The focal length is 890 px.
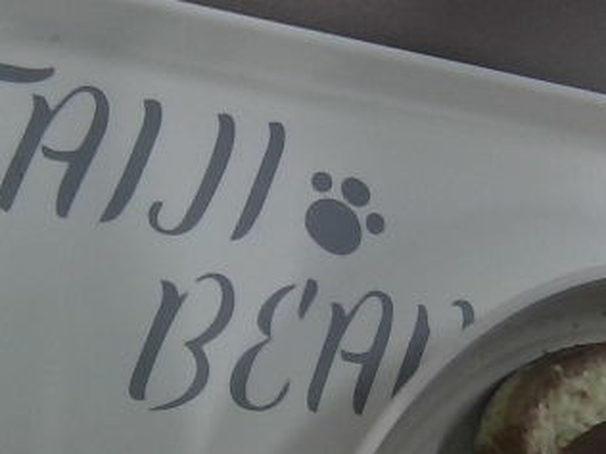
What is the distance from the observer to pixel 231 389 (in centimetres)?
19.5

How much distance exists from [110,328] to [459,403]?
0.264ft

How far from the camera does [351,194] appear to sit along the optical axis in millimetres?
216

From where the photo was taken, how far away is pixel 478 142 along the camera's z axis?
0.23 meters

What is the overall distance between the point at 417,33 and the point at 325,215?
56 millimetres

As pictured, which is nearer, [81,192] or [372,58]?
[81,192]

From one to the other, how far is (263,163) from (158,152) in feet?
0.08

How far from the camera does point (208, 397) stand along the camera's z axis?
19.3 centimetres

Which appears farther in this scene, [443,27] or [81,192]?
[443,27]

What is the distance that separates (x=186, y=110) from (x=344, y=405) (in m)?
0.08

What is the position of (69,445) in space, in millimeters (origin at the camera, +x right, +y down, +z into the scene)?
(-48, 45, 180)

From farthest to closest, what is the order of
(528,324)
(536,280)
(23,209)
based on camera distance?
1. (536,280)
2. (528,324)
3. (23,209)

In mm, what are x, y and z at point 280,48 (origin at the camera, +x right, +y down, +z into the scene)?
(-5, -41, 211)

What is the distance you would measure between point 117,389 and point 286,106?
0.08 m

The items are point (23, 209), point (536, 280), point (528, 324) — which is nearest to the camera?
point (23, 209)

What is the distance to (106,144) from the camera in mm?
196

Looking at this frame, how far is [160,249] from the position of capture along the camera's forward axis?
195 millimetres

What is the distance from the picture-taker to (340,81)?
8.61 inches

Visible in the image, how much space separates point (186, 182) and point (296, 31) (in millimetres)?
43

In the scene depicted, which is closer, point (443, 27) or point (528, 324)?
point (528, 324)

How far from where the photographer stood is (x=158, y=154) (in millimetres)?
200

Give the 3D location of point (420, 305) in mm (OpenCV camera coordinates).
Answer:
(29, 19, 217)

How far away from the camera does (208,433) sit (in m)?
0.19
